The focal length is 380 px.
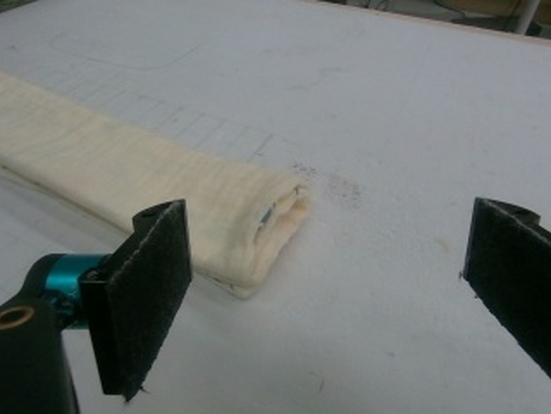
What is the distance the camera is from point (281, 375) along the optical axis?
5.89 inches

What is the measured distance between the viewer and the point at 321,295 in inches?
6.84

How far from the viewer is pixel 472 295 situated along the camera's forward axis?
0.171 meters

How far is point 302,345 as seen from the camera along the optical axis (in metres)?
0.157

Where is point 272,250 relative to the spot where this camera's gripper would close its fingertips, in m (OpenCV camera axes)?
(-0.014, 0.015, 0.067)

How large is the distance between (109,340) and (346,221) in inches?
6.09

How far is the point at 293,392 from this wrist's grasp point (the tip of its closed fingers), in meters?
0.073

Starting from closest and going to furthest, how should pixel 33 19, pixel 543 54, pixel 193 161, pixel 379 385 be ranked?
pixel 379 385
pixel 193 161
pixel 543 54
pixel 33 19

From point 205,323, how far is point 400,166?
0.499 ft

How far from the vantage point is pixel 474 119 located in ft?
0.893

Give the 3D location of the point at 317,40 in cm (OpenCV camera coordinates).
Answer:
(4.3, -16.6, 37.2)

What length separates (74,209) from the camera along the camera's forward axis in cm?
21.6

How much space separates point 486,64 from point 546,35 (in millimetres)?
2164

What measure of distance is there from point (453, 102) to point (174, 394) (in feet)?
0.908

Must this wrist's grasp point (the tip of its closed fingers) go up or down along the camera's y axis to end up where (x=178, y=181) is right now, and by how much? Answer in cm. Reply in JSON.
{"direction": "up", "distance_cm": 2.0}

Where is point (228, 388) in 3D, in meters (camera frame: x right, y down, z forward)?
(-0.018, 0.071, 0.146)

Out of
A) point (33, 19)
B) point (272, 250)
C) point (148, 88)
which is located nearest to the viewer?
point (272, 250)

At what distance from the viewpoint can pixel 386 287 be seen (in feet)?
0.578

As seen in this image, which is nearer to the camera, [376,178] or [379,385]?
[379,385]

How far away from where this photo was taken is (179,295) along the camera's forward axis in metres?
0.096

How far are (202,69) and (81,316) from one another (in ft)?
0.978

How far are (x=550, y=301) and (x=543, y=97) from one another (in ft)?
0.965

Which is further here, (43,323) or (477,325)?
(477,325)

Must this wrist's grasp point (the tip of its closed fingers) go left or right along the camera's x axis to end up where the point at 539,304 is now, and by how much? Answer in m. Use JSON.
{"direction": "right", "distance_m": 0.041}

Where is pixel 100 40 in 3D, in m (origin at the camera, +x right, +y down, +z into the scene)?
(-0.175, -0.167, 0.380)

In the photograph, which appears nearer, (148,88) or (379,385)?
(379,385)

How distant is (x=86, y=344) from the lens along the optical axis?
16.0cm
